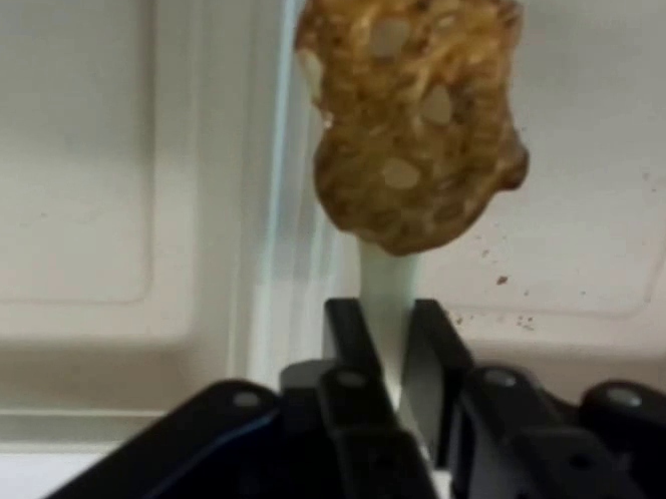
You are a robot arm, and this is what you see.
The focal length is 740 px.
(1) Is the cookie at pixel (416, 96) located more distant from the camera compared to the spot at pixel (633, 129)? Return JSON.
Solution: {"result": false}
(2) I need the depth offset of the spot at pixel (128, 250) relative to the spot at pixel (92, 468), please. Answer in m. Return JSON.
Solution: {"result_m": 0.119}
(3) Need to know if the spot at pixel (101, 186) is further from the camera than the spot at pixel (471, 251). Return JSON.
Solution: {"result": false}
